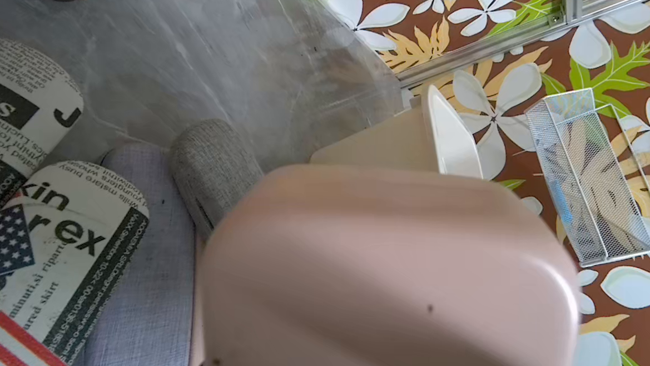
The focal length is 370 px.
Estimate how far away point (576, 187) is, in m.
0.665
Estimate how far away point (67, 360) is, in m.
0.175
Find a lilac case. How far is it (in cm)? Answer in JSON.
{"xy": [132, 285], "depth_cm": 22.0}
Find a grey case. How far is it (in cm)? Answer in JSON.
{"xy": [213, 169], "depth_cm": 25.7}
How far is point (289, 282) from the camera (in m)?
0.066
